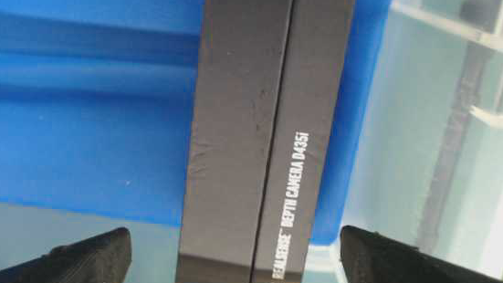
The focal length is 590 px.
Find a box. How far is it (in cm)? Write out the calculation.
Pixel: (260, 154)
Edge pixels: (190, 144), (325, 158)
Span in pixels = √((325 − 190)² + (158 − 144)²) = 136 px
Physical span ≈ 5.1 cm
Depth = focal length × physical span / span in pixels = 590 × 5.1 / 136 = 22.1 cm
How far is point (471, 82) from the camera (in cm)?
19.5
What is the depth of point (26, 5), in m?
0.29
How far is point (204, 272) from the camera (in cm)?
24.1
